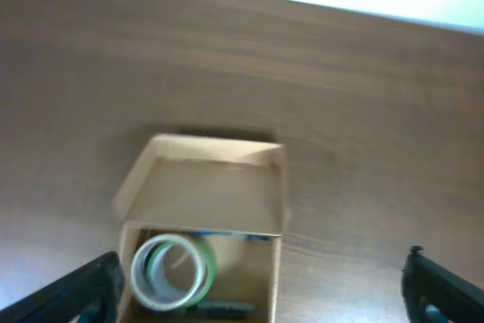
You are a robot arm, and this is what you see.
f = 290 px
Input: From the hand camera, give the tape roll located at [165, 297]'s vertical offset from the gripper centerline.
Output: down 252 millimeters
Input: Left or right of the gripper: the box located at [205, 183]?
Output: left
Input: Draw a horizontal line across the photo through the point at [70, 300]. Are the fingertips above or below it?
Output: above
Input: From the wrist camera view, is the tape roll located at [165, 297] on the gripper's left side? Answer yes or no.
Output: yes
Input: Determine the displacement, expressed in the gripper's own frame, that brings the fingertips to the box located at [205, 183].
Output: left 83 millimeters; down 126 millimeters; forward 283 millimeters
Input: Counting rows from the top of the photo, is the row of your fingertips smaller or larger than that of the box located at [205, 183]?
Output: larger
